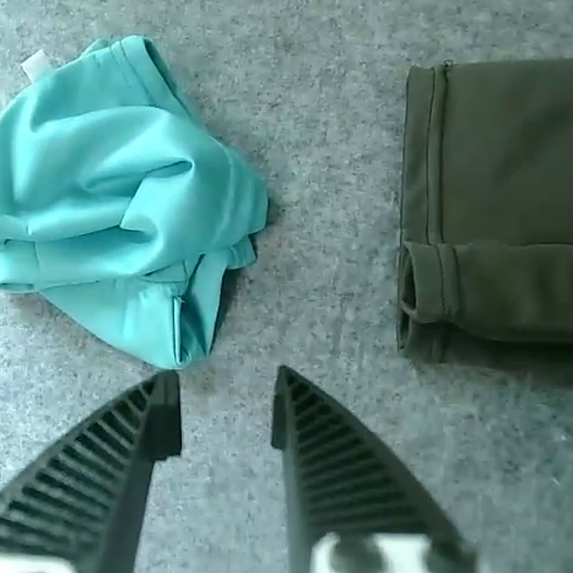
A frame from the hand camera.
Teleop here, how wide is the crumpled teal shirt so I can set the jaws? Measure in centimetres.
15.6cm

